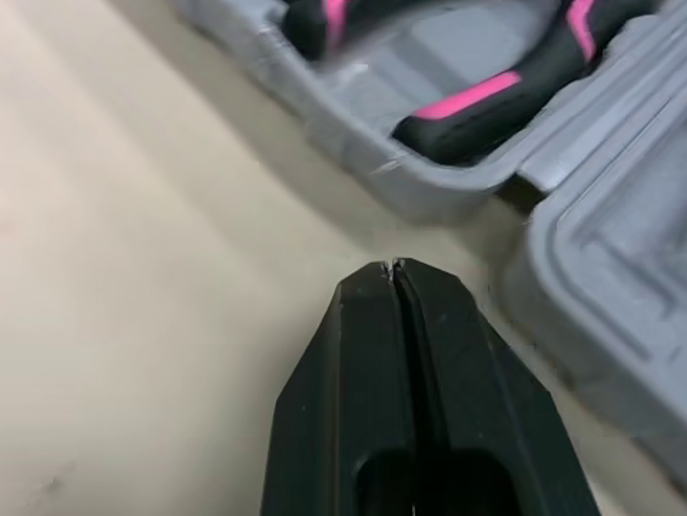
Input: What's the camera's distance to the spot at (232, 101)?
Output: approximately 13.1 centimetres
Input: ok so the spot at (136, 386) and the spot at (671, 191), which one is further away from the camera in this shot
Output: the spot at (671, 191)
Input: Would you say the spot at (405, 148) is behind the spot at (203, 509), depth-wise, from the camera's view?
Output: yes
Input: the depth at the spot at (163, 228)?
Output: approximately 11.3 centimetres
